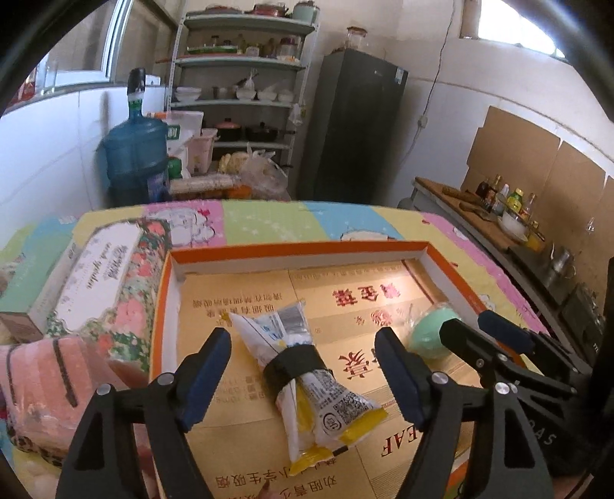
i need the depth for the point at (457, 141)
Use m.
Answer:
About 1.201 m.
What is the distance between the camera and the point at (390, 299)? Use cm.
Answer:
About 22.4 cm.
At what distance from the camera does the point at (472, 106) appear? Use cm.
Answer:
About 97.8 cm.
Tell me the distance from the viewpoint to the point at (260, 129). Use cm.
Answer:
About 157.2 cm.
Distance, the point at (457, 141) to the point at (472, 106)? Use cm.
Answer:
About 30.9 cm.
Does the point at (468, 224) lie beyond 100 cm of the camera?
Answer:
No.
